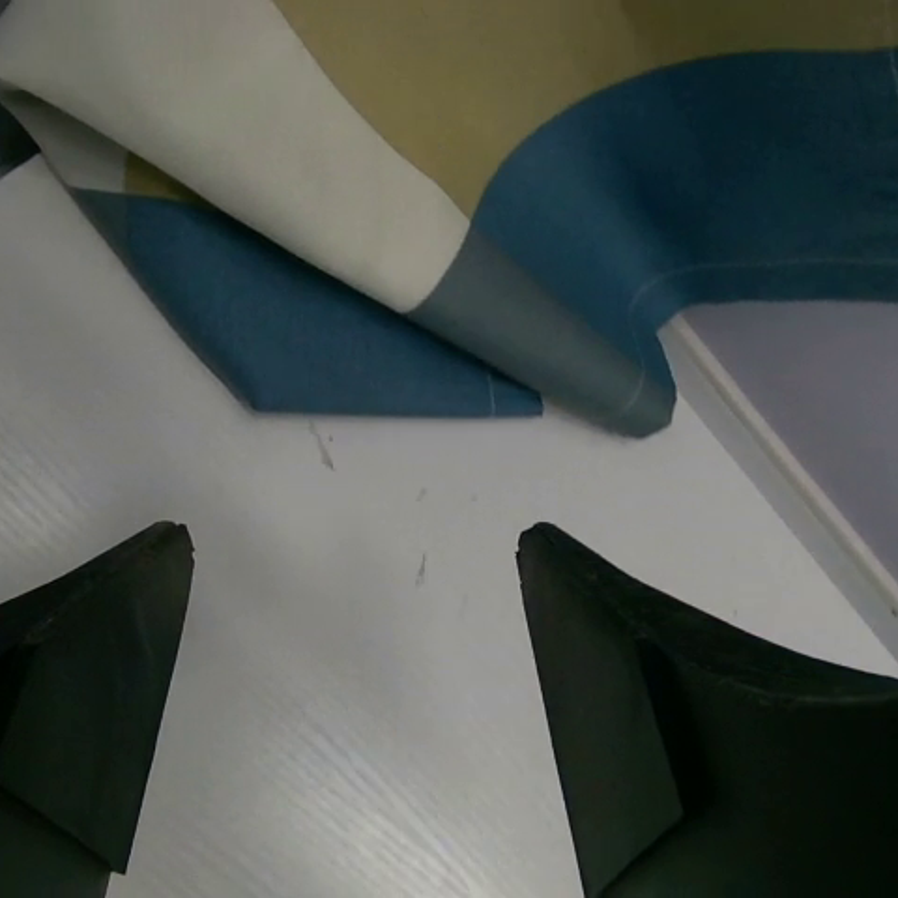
**Does aligning the hand with the cloth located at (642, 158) involve moving right? Answer yes or no.**
yes

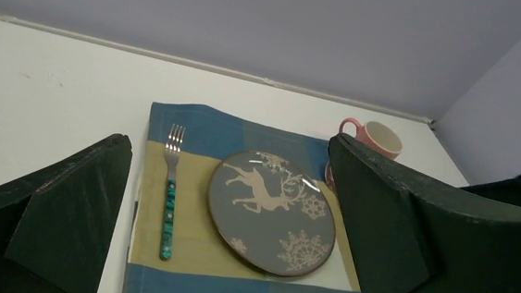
**Does aligning the hand with the cloth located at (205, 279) involve moving right? Answer yes or no.**
no

